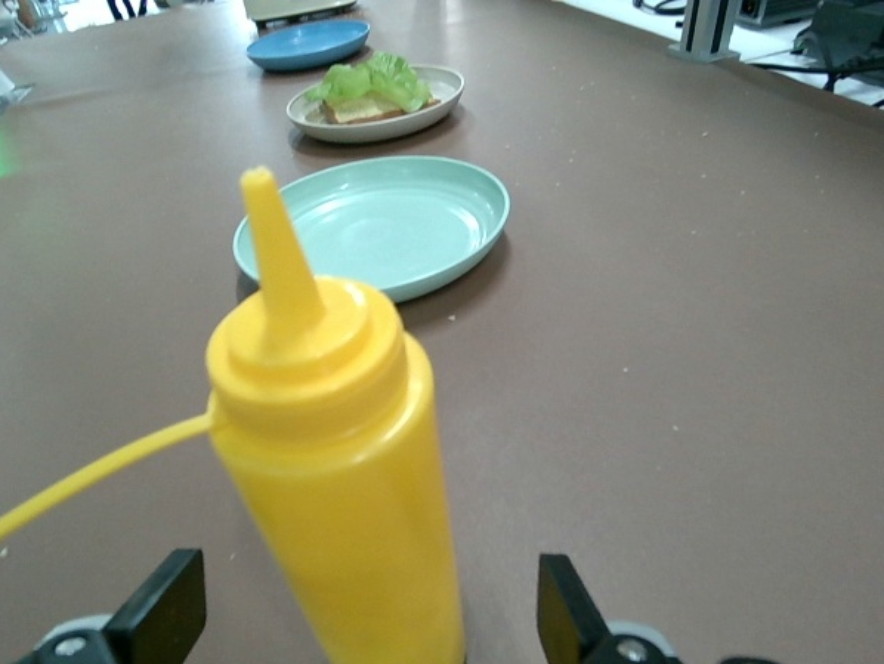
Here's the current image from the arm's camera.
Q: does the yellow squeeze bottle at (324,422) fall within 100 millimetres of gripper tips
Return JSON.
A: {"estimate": true}
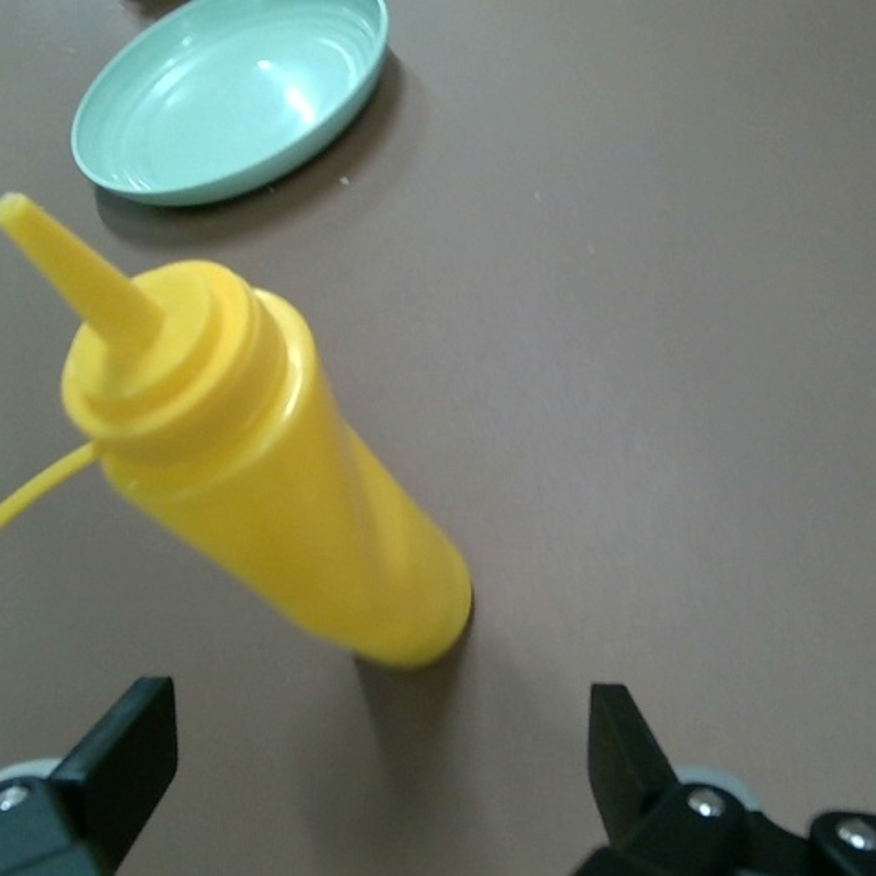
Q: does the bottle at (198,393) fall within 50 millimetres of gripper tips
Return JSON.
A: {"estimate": false}
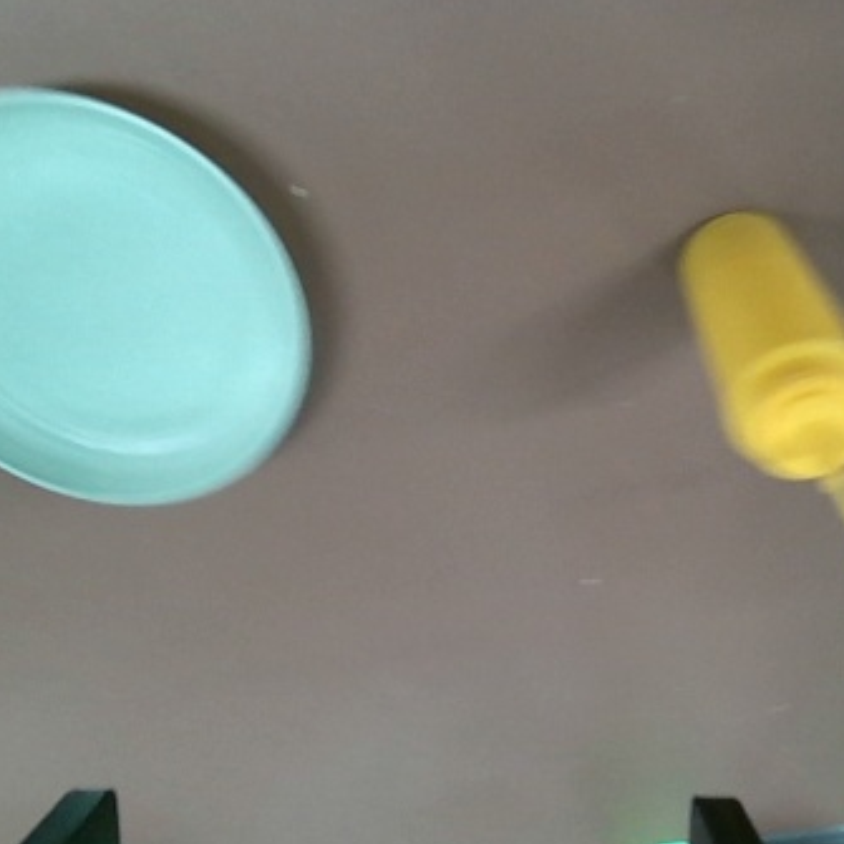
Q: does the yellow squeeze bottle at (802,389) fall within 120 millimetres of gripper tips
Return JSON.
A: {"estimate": false}
